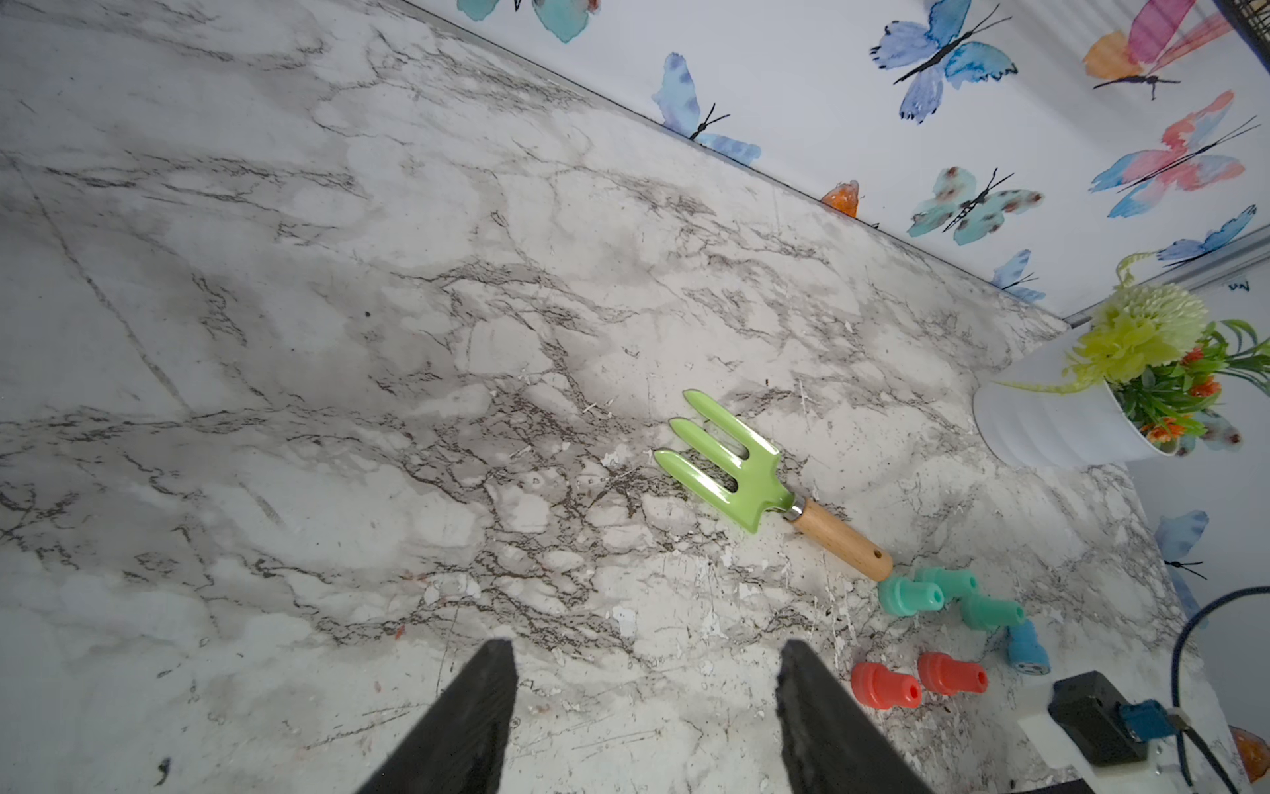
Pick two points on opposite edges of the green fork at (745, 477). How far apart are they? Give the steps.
True size ≈ 18.9 cm
Edge pixels: (670, 420), (880, 580)
Size in the image = sqrt((880 - 670)^2 + (580 - 420)^2) = 264 px
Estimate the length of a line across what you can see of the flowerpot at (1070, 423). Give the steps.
True size ≈ 11.3 cm
Edge pixels: (1015, 466), (1111, 392)
Size in the image = sqrt((1111 - 1015)^2 + (466 - 392)^2) = 121 px
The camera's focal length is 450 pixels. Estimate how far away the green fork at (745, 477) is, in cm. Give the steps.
Distance = focal length * true size / size in the image = 450 * 18.9 / 264 = 32.2 cm
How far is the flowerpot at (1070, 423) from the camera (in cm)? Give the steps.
Distance = focal length * true size / size in the image = 450 * 11.3 / 121 = 42.0 cm
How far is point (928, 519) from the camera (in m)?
0.401
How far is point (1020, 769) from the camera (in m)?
0.353
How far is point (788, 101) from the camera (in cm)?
43.1
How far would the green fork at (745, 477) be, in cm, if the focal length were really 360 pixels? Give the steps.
Distance = focal length * true size / size in the image = 360 * 18.9 / 264 = 25.8 cm
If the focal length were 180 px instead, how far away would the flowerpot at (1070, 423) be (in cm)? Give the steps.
Distance = focal length * true size / size in the image = 180 * 11.3 / 121 = 16.8 cm
